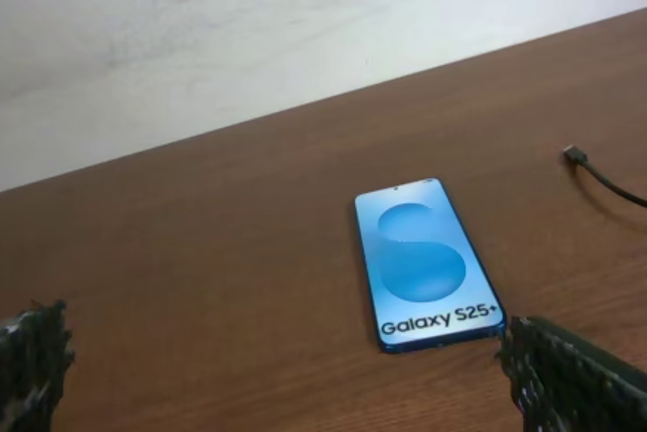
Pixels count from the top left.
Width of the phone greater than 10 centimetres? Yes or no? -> No.
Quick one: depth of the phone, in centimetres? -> 29.1
